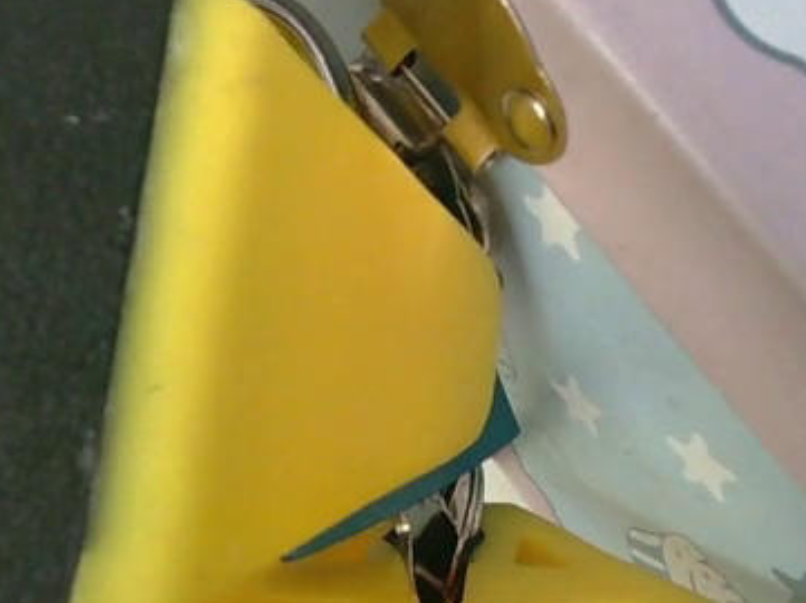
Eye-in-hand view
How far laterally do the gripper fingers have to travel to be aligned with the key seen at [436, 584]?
left 0.1 cm
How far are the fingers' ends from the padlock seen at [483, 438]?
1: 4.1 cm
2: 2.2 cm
2
